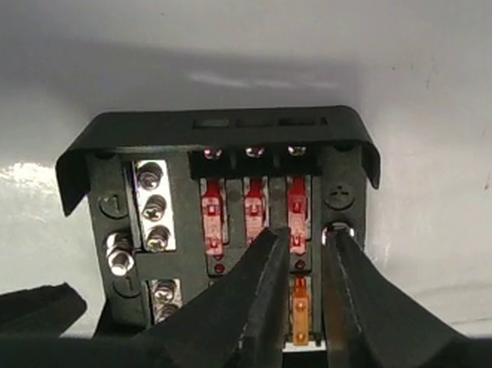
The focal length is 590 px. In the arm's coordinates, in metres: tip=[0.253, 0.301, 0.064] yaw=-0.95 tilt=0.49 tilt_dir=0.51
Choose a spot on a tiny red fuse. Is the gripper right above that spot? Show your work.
Tiny red fuse: pixel (254, 204)
Going straight down, the gripper lands at: (292, 199)
Gap right in the image: about -0.011 m
Gap up in the image: about 0.002 m
Image right, in the arm's axes = (cos(yaw), sin(yaw)) = (cos(-0.95), sin(-0.95)) = (0.582, -0.813)
Image up, in the arm's axes = (-sin(yaw), cos(yaw)) = (0.813, 0.582)
Move = gap right * image right + gap up * image up = -0.011 * (0.582, -0.813) + 0.002 * (0.813, 0.582) = (-0.005, 0.010) m
Target = tip + move = (0.253, 0.301) + (-0.005, 0.010) = (0.248, 0.311) m
Distance to move = sqrt((-0.005)^2 + 0.010^2) = 0.011 m
Lined up (within 0.02 m)? 0.011 < 0.02, so yes
